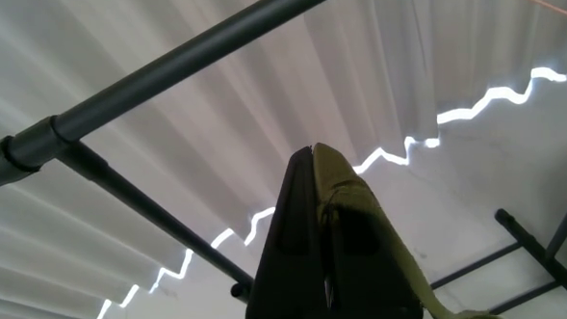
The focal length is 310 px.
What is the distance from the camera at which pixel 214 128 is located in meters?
1.10

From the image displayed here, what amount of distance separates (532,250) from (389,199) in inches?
19.91

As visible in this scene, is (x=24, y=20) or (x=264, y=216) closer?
(x=24, y=20)

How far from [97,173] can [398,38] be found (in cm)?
102.8

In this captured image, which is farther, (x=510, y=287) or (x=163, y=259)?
(x=163, y=259)

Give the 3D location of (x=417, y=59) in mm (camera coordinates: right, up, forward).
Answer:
(484, 361, 1115)

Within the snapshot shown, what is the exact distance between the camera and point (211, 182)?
4.199 ft

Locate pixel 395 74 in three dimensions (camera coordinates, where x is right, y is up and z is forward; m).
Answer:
(0.411, 0.310, 1.135)

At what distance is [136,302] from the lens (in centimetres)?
152.7

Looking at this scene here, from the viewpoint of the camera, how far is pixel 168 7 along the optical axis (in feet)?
2.65

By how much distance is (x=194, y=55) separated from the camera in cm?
24.4

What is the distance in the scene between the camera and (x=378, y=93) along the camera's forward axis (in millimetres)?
1183

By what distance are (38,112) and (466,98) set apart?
1.59m

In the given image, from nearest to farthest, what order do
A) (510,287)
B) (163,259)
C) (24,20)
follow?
(24,20) → (510,287) → (163,259)

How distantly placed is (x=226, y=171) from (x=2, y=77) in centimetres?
72.5

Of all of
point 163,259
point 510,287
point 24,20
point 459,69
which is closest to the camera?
point 24,20

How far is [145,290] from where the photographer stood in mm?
1544

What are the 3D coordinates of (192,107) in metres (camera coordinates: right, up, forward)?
(-0.296, 0.169, 1.017)

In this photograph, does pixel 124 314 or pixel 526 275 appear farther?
pixel 124 314

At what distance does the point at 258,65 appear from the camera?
98.1cm

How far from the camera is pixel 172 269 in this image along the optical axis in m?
1.52

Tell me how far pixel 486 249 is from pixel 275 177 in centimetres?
83.3

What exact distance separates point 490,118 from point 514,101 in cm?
13.1
